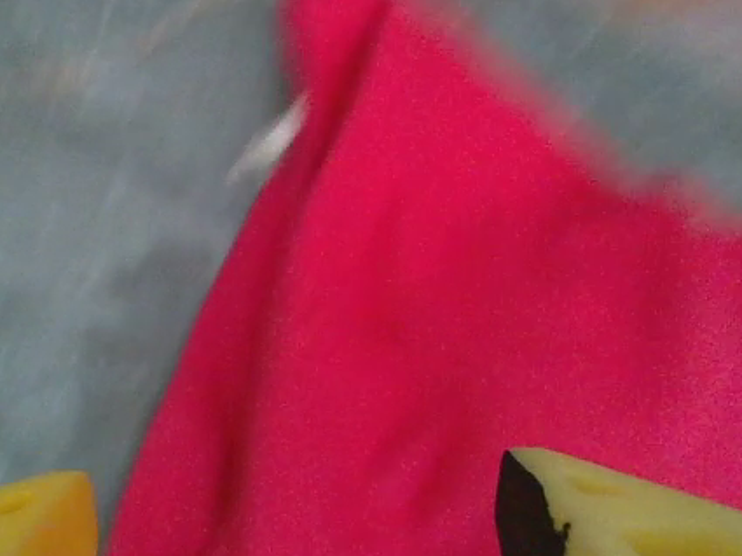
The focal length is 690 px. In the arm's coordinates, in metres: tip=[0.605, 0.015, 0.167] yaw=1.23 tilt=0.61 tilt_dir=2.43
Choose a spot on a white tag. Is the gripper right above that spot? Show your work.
White tag: pixel (267, 140)
Spot straight below the gripper: (199, 387)
Offset right in the picture ≈ 0.023 m
Offset up in the picture ≈ 0.081 m
Picture right, in the arm's axes = (cos(yaw), sin(yaw)) = (cos(1.23), sin(1.23)) = (0.334, 0.942)
Picture up, in the arm's axes = (-sin(yaw), cos(yaw)) = (-0.942, 0.334)
Move = offset right × picture right + offset up × picture up = 0.023 × (0.334, 0.942) + 0.081 × (-0.942, 0.334) = (-0.069, 0.049) m
Goal = tip + move = (0.605, 0.015) + (-0.069, 0.049) = (0.536, 0.064) m
Length of the move = √((-0.069)² + 0.049²) = 0.085 m
Lined up (within 0.02 m)? 0.085 ≥ 0.02, so no
